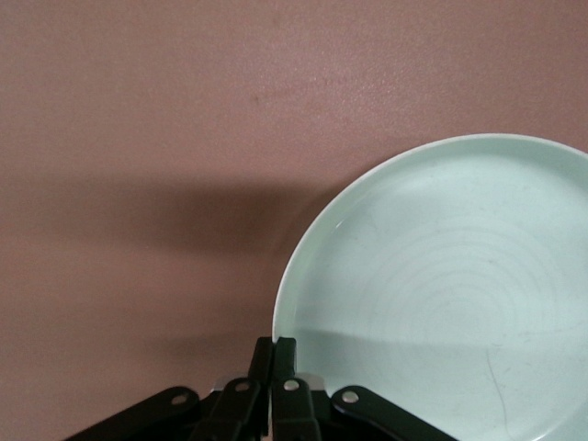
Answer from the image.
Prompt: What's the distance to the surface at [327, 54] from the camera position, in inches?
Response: 5.7 inches

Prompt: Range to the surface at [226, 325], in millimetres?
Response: 171 millimetres

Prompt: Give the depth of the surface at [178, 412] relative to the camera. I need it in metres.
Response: 0.104 metres

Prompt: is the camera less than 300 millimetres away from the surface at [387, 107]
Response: Yes

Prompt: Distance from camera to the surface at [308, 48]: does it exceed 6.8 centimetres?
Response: Yes

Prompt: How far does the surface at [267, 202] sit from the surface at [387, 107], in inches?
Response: 2.6 inches

